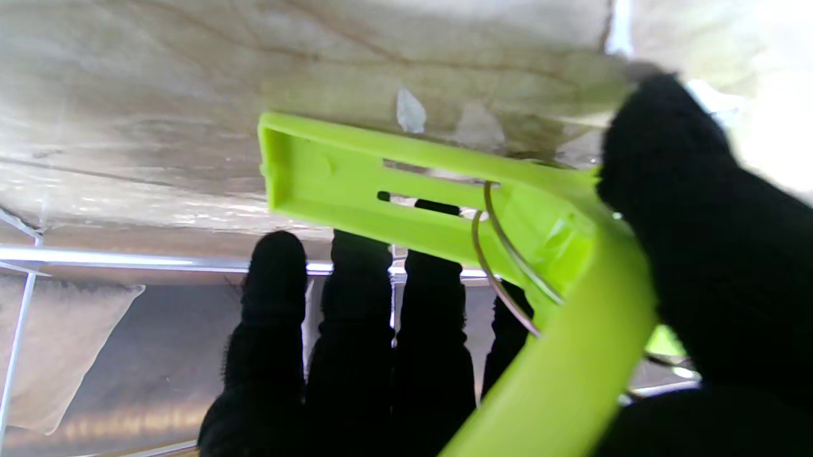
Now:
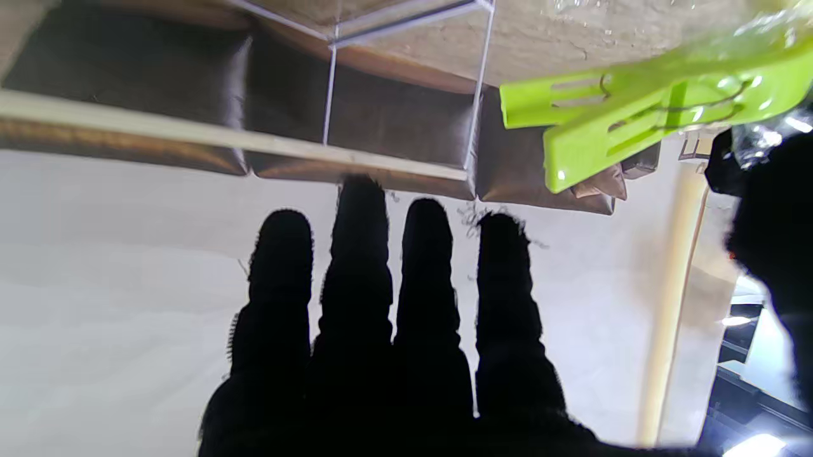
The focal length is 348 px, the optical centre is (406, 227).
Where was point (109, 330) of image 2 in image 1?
out of view
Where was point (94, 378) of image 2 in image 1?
out of view
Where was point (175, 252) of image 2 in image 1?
out of view
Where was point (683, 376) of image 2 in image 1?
out of view
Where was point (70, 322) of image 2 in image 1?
out of view
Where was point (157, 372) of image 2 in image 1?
out of view
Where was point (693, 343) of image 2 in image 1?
out of view
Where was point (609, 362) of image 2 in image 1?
out of view
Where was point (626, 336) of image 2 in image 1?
out of view
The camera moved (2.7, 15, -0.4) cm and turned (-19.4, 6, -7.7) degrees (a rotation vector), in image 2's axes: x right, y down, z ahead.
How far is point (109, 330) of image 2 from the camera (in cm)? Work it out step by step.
In image 1: out of view, so can't triangulate
Estimated depth ~ 41.8 cm
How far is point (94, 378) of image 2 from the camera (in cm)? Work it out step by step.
In image 1: out of view, so can't triangulate
Estimated depth ~ 41.7 cm
